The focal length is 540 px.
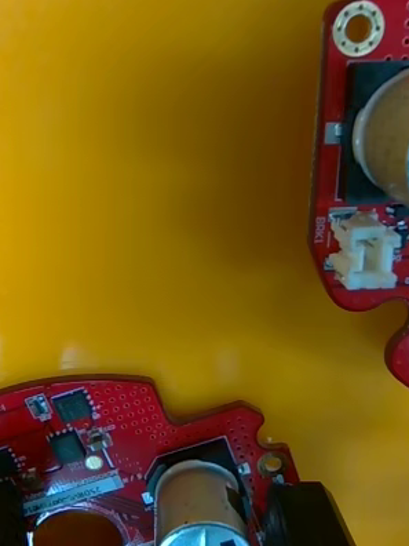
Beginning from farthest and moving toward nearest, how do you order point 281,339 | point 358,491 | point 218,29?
point 358,491 > point 281,339 > point 218,29

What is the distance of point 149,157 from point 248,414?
51 mm

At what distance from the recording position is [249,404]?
0.335ft

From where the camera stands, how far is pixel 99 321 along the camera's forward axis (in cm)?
8.9

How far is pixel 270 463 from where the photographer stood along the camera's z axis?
4.21 inches

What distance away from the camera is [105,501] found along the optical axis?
0.104 metres

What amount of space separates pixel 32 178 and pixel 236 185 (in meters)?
0.030

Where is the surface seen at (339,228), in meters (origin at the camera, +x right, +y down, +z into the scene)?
(0.017, -0.006, 0.070)

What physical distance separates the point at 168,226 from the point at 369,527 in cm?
8.8

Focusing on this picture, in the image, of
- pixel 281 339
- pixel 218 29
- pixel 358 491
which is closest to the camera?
pixel 218 29

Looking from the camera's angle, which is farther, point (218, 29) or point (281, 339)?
point (281, 339)

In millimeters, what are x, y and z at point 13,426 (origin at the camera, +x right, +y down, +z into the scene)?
(-34, 28, 95)

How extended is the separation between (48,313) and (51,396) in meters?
0.016

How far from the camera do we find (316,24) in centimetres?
6.9

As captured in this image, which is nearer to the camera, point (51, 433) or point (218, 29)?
point (218, 29)

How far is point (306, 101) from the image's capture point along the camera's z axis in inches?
2.92

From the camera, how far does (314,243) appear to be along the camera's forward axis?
7.3 centimetres

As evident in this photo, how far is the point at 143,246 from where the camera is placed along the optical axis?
3.27 inches

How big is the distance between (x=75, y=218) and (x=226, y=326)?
0.103 feet

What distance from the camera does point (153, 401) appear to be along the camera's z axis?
0.096m

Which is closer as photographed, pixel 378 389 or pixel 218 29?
pixel 218 29

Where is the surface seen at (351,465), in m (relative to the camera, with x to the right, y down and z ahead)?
(0.029, 0.039, 0.114)
